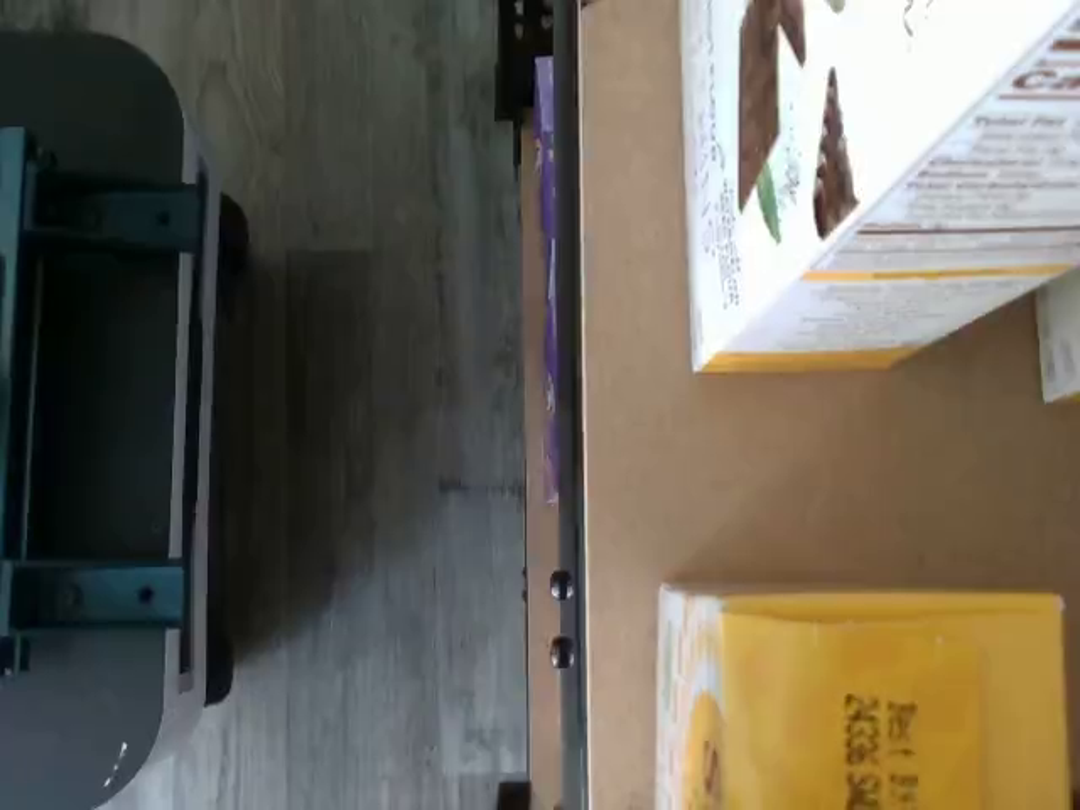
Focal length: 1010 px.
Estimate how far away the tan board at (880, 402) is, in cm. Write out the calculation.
Actual span ≈ 12.2 cm
Edges: (586, 405), (1040, 401)
Span in the image = √((1040 − 586)² + (405 − 401)²) = 454 px
Depth = focal length × actual span / span in the image = 1010 × 12.2 / 454 = 27.1 cm
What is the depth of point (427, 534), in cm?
98.1
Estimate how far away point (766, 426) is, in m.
0.271
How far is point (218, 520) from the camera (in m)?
0.841
